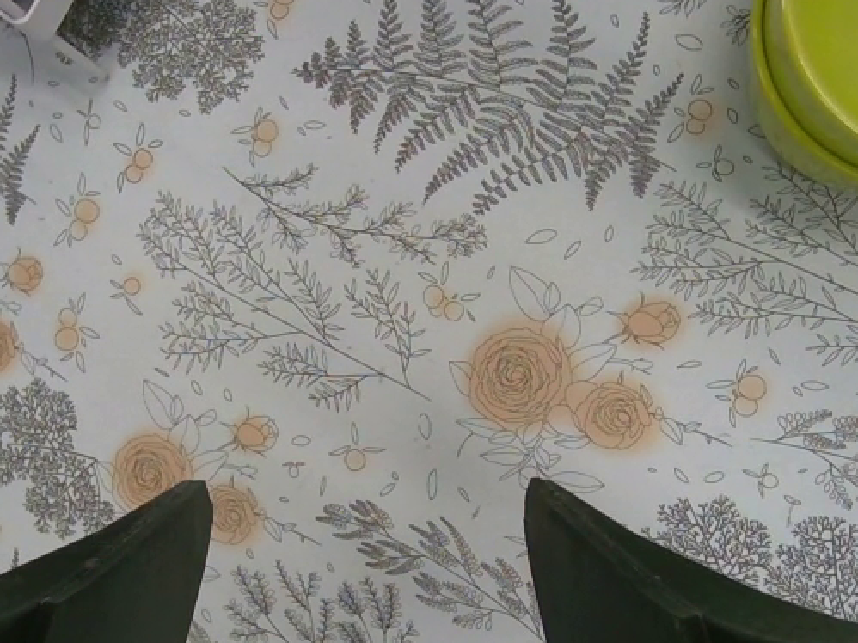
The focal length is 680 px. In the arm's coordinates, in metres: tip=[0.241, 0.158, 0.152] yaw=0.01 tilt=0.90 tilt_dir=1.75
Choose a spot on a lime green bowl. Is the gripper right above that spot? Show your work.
Lime green bowl: pixel (836, 52)
Spot straight below the gripper: (439, 456)
Error right in the picture ~ 0.135 m
Error up in the picture ~ 0.138 m
Picture right, in the arm's axes = (cos(yaw), sin(yaw)) = (cos(0.01), sin(0.01)) = (1.000, 0.010)
Picture up, in the arm's axes = (-sin(yaw), cos(yaw)) = (-0.010, 1.000)
Move = error right * picture right + error up * picture up = 0.135 * (1.000, 0.010) + 0.138 * (-0.010, 1.000) = (0.134, 0.139) m
Target = tip + move = (0.241, 0.158) + (0.134, 0.139) = (0.375, 0.297) m
Length of the move = sqrt(0.134**2 + 0.139**2) = 0.193 m
Lined up (within 0.02 m)? 0.193 >= 0.02, so no
